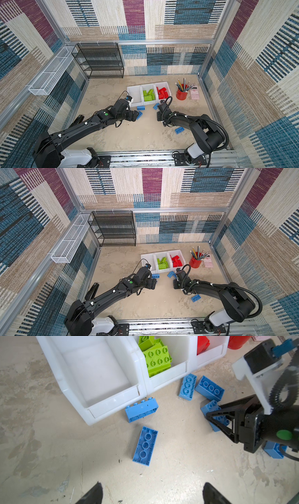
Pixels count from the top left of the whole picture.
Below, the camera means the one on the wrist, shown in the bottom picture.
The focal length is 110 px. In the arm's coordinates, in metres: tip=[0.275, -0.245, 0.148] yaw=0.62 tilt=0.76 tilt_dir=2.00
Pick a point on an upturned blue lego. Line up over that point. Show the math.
Upturned blue lego: pixel (144, 446)
Spot straight below the gripper: (139, 470)
Offset right in the picture ~ 0.009 m
Offset up in the picture ~ 0.043 m
Picture right, in the arm's axes = (cos(yaw), sin(yaw)) = (cos(0.62), sin(0.62)) = (0.814, 0.581)
Picture up, in the arm's axes = (-sin(yaw), cos(yaw)) = (-0.581, 0.814)
Move = offset right * picture right + offset up * picture up = 0.009 * (0.814, 0.581) + 0.043 * (-0.581, 0.814) = (-0.018, 0.040) m
New position = tip + move = (0.275, -0.245) + (-0.018, 0.040) = (0.257, -0.205) m
Distance to move = sqrt((-0.018)**2 + 0.040**2) = 0.044 m
Lined up to begin with (within 0.02 m)? 0.044 >= 0.02, so no
